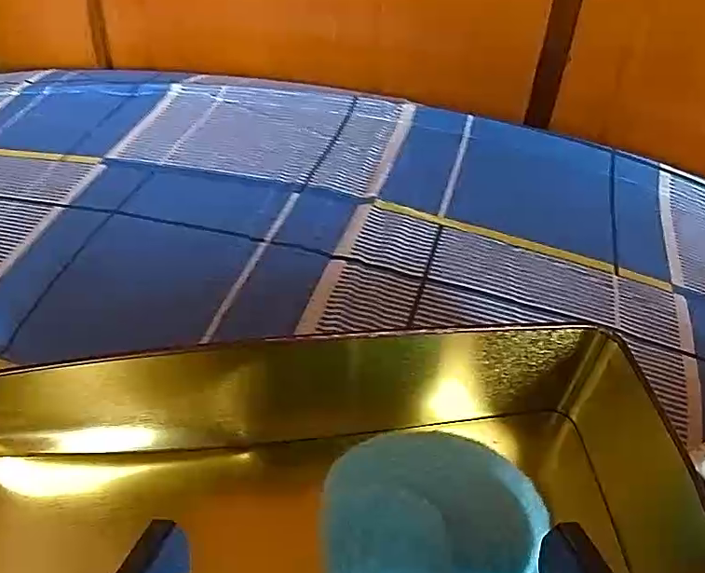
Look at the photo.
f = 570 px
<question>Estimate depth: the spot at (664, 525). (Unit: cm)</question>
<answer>14.3 cm.</answer>
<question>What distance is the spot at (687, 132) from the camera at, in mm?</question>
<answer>348 mm.</answer>
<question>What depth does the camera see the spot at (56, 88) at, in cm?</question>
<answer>41.8 cm.</answer>
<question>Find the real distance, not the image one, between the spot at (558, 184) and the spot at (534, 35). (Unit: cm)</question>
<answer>11.5 cm.</answer>
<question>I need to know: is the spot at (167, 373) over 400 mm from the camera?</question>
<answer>No.</answer>
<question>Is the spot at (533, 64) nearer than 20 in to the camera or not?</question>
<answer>Yes.</answer>
